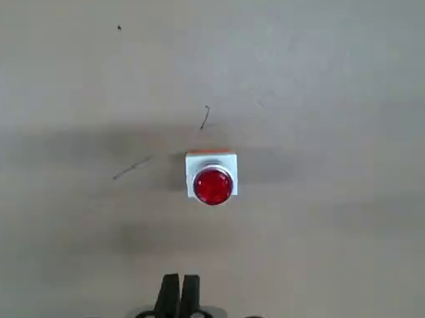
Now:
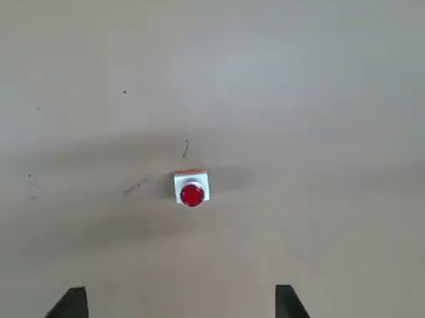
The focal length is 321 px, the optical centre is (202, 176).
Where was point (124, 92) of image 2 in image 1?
[119, 27]
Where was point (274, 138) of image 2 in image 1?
[338, 108]
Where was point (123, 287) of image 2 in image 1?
[108, 307]
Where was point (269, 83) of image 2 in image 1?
[337, 23]
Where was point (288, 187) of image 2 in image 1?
[352, 182]
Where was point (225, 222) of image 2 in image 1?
[255, 227]
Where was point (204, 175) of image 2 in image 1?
[232, 156]
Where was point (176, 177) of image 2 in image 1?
[189, 158]
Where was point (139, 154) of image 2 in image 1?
[137, 123]
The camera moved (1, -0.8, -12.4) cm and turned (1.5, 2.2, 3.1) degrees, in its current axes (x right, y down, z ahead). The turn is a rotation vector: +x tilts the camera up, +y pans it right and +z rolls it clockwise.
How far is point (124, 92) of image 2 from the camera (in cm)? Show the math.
Match in image 1: (119, 27)
Lens distortion: small
Corrected for the turn = (119, 27) rotated by (-1.5, -2.2, -3.1) degrees = (99, 41)
Shift in y = 41 − 92 = -51 px
Pixels from centre = 41 − 176 = -135 px
Depth = (focal length × move down − pixels from centre × move ahead) / shift = (321 × (-0.8) − (-135) × (-12.4)) / (-51) = (-256.8 − 1674) / (-51) = -1930.8 / (-51) = 37.9 cm
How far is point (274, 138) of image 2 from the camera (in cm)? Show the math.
Match in image 1: (338, 108)
Lens distortion: small
Corrected for the turn = (338, 108) rotated by (-1.5, -2.2, -3.1) degrees = (319, 111)
Shift in x = 319 − 274 = 45 px
Pixels from centre = 319 − 202 = 117 px
Depth = (focal length × move right − pixels from centre × move ahead) / shift = (321 × 1 − 117 × (-12.4)) / 45 = (321 − (-1450.8)) / 45 = 1771.8 / 45 = 39.4 cm
